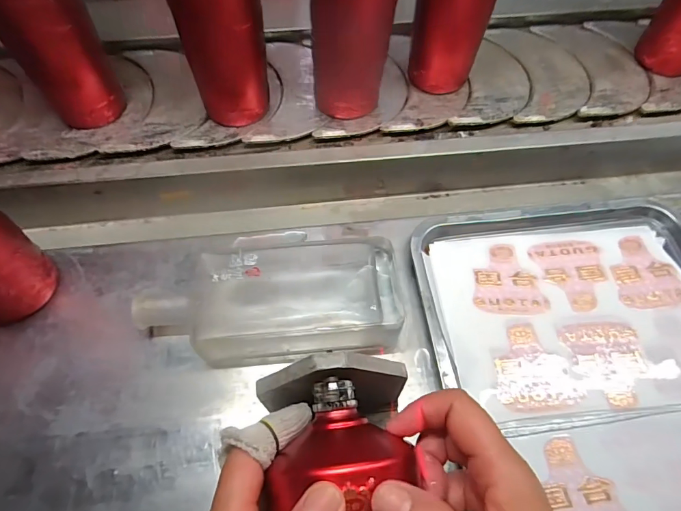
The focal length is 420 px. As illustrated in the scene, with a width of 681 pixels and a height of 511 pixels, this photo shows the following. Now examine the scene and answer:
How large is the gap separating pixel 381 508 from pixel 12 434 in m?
0.331

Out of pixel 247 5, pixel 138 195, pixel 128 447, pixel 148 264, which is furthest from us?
pixel 138 195

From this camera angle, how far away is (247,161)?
1.441 ft

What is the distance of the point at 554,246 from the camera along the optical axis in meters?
0.424

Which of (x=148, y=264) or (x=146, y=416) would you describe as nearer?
(x=146, y=416)

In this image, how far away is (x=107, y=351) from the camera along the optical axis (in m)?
0.375

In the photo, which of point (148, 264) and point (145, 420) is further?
point (148, 264)

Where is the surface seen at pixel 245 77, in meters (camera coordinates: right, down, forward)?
(-0.100, -0.187, 0.435)

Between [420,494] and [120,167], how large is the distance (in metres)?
0.416

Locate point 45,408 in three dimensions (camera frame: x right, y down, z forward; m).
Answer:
(-0.249, 0.130, 0.351)

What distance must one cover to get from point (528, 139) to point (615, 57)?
22.7 centimetres

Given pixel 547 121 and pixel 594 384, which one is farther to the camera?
pixel 547 121

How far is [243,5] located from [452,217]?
0.931 ft

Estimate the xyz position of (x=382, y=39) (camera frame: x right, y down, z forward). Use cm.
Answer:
(4.3, -22.0, 42.2)

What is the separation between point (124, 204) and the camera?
1.601ft

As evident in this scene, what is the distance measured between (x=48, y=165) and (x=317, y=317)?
0.349m

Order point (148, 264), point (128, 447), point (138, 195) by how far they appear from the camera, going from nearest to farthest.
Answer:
point (128, 447) → point (148, 264) → point (138, 195)

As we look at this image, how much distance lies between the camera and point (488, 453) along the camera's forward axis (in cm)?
20.4

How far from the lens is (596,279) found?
0.407m

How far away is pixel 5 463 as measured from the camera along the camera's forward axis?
1.079 feet

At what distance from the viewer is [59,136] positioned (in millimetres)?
468

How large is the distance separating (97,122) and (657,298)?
2.029ft

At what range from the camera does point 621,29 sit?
0.571 m
